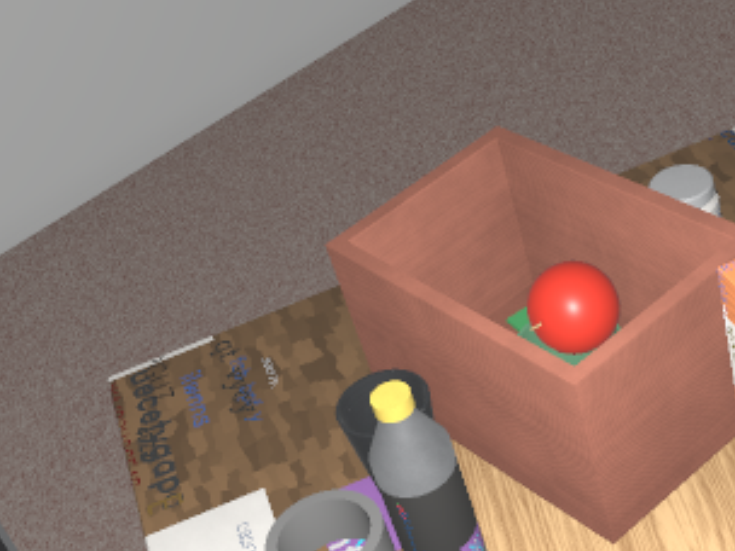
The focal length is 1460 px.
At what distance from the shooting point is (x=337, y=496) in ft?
3.832

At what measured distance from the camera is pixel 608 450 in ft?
3.494

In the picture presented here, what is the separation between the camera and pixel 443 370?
1183mm

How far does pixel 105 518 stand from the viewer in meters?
2.675

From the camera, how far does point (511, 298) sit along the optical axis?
137.6 cm

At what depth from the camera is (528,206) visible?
4.310 ft

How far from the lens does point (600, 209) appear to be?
1.220 m

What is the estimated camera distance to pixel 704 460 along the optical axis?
1150mm

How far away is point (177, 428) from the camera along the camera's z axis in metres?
1.366

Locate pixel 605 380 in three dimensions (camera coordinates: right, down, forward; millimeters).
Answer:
(170, 75, 1034)
